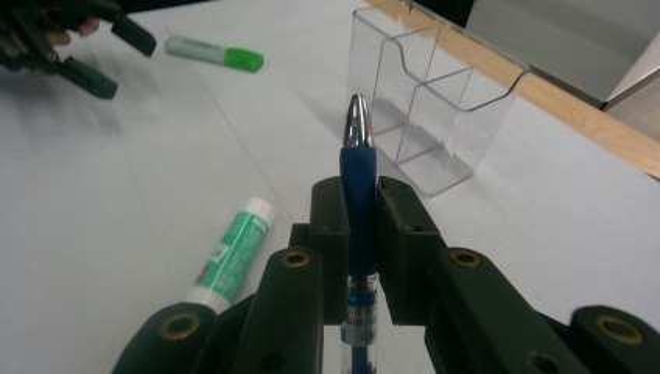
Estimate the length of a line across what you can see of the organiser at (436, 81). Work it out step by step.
Actual size ≈ 13.2 cm
Edges: (350, 60), (492, 139)
Size in pixels = √((492 - 350)² + (139 - 60)²) = 162 px
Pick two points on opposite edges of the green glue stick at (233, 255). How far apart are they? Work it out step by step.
Actual size ≈ 2.3 cm
Edges: (218, 246), (249, 265)
Size in pixels = √((249 - 218)² + (265 - 246)²) = 36 px
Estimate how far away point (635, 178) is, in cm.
30.2
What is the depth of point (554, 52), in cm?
147.9
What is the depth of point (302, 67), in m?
0.397
